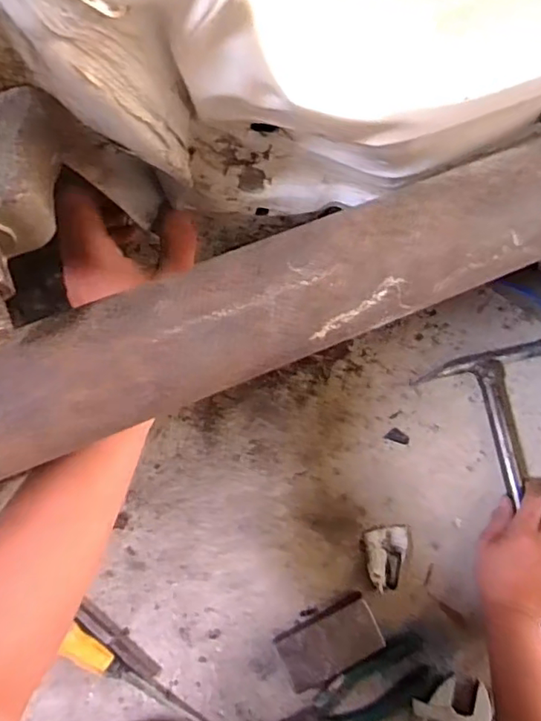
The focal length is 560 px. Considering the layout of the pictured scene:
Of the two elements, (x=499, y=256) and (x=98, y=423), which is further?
(x=499, y=256)

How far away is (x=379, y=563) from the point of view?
0.607 metres

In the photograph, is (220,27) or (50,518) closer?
(220,27)

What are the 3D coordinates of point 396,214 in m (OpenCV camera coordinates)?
(0.061, -0.071, 0.274)

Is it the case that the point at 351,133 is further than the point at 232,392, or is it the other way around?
the point at 232,392

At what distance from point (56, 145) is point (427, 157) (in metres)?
0.187

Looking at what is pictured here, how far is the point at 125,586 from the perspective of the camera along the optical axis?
0.615 meters

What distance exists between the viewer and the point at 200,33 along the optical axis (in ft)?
0.599

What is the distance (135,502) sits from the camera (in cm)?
64.3

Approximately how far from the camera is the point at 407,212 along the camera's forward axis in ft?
0.897

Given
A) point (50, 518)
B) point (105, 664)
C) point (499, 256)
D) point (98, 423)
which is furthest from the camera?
point (105, 664)

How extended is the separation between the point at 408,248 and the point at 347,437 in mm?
411

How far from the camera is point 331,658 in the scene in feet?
1.885

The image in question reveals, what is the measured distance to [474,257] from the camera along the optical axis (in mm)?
281

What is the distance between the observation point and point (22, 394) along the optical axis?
0.782 feet

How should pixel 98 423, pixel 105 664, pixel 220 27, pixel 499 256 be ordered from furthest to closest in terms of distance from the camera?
pixel 105 664 > pixel 499 256 > pixel 98 423 > pixel 220 27

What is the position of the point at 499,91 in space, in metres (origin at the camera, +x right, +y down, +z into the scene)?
(0.107, -0.126, 0.264)

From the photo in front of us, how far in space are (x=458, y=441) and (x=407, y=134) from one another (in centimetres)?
45.9

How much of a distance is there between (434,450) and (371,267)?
0.432m

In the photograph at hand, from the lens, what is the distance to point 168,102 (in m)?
0.234

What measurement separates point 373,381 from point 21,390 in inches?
19.10

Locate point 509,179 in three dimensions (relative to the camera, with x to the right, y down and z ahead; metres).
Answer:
(0.120, -0.091, 0.282)

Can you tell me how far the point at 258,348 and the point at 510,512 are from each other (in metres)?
0.465
